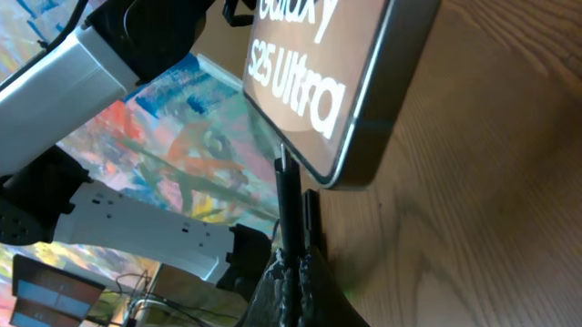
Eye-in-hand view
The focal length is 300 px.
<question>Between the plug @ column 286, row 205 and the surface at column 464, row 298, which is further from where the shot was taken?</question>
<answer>That would be the surface at column 464, row 298.</answer>
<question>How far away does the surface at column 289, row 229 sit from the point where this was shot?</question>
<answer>I'd estimate 89 millimetres.</answer>
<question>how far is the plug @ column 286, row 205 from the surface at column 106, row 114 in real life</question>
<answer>Roughly 1056 millimetres.</answer>
